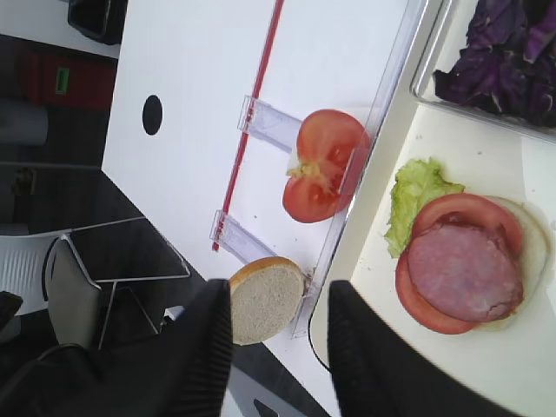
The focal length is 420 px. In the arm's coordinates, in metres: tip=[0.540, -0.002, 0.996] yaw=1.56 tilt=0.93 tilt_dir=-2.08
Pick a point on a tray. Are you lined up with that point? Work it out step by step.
Tray: at (508, 364)
Going straight down, the gripper lands at: (540, 256)
Error right in the image ≈ -0.023 m
Error up in the image ≈ -0.073 m
Image right, in the arm's axes = (cos(yaw), sin(yaw)) = (cos(1.56), sin(1.56)) = (0.011, 1.000)
Image up, in the arm's axes = (-sin(yaw), cos(yaw)) = (-1.000, 0.011)
Move = error right × image right + error up × image up = -0.023 × (0.011, 1.000) + (-0.073) × (-1.000, 0.011) = (0.073, -0.024) m
Goal = tip + move = (0.540, -0.002) + (0.073, -0.024) = (0.613, -0.026) m
Length of the move = √(0.073² + (-0.024)²) = 0.077 m
Lined up (within 0.02 m)? 0.077 ≥ 0.02, so no
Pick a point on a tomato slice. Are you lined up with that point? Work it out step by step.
Tomato slice: at (328, 136)
Going straight down, the gripper lands at: (540, 256)
Error right in the image ≈ -0.131 m
Error up in the image ≈ 0.082 m
Image right, in the arm's axes = (cos(yaw), sin(yaw)) = (cos(1.56), sin(1.56)) = (0.011, 1.000)
Image up, in the arm's axes = (-sin(yaw), cos(yaw)) = (-1.000, 0.011)
Move = error right × image right + error up × image up = -0.131 × (0.011, 1.000) + 0.082 × (-1.000, 0.011) = (-0.083, -0.130) m
Goal = tip + move = (0.540, -0.002) + (-0.083, -0.130) = (0.457, -0.132) m
Length of the move = √((-0.083)² + (-0.130)²) = 0.154 m
Lined up (within 0.02 m)? 0.154 ≥ 0.02, so no
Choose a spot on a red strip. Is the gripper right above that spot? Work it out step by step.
Red strip: at (271, 35)
Going straight down, the gripper lands at: (540, 256)
Error right in the image ≈ -0.244 m
Error up in the image ≈ 0.201 m
Image right, in the arm's axes = (cos(yaw), sin(yaw)) = (cos(1.56), sin(1.56)) = (0.011, 1.000)
Image up, in the arm's axes = (-sin(yaw), cos(yaw)) = (-1.000, 0.011)
Move = error right × image right + error up × image up = -0.244 × (0.011, 1.000) + 0.201 × (-1.000, 0.011) = (-0.204, -0.242) m
Goal = tip + move = (0.540, -0.002) + (-0.204, -0.242) = (0.336, -0.244) m
Length of the move = √((-0.204)² + (-0.242)²) = 0.317 m
Lined up (within 0.02 m)? 0.317 ≥ 0.02, so no
